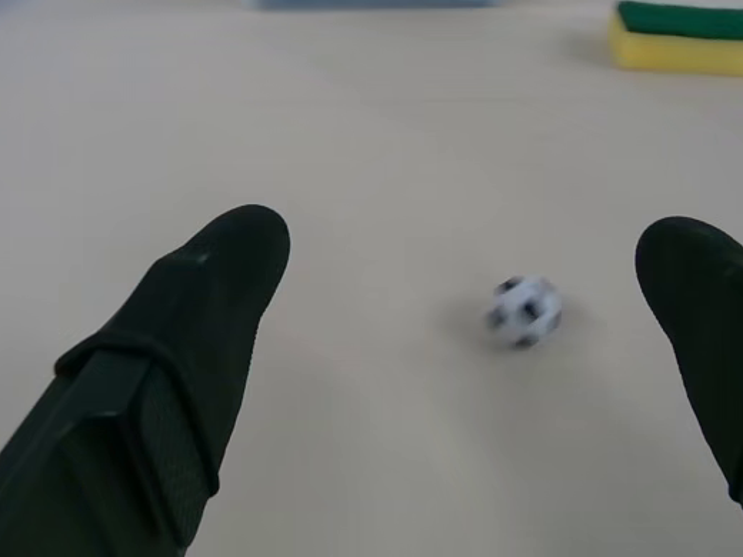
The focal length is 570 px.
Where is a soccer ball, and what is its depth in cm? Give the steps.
Position in the image: (525, 314)
Edges: (489, 312), (560, 312)
Size in the image = 560 - 489 = 71 px
Actual size ~ 2.1 cm
Depth = focal length * actual size / size in the image = 570 * 2.1 / 71 = 16.9 cm
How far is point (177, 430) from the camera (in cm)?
6.4
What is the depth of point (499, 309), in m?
0.17
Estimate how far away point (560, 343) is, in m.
0.17
